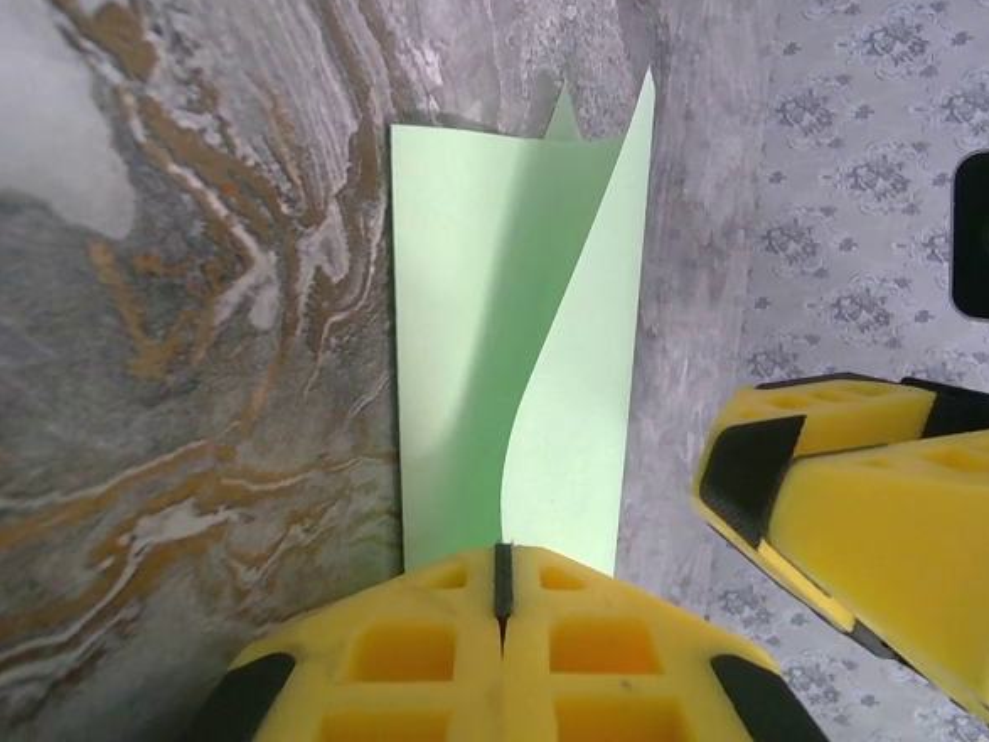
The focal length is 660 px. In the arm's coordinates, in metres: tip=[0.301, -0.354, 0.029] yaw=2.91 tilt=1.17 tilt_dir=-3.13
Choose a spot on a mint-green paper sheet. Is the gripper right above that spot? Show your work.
Mint-green paper sheet: pixel (519, 231)
Where the gripper would land: (418, 565)
Error right in the picture ≈ 0.029 m
Error up in the picture ≈ 0.048 m
Picture right, in the arm's axes = (cos(yaw), sin(yaw)) = (cos(2.91), sin(2.91)) = (-0.973, 0.230)
Picture up, in the arm's axes = (-sin(yaw), cos(yaw)) = (-0.230, -0.973)
Move = error right × picture right + error up × picture up = 0.029 × (-0.973, 0.230) + 0.048 × (-0.230, -0.973) = (-0.039, -0.040) m
New position = tip + move = (0.301, -0.354) + (-0.039, -0.040) = (0.262, -0.394) m
Length of the move = √((-0.039)² + (-0.040)²) = 0.056 m
Lined up (within 0.02 m)? 0.056 ≥ 0.02, so no
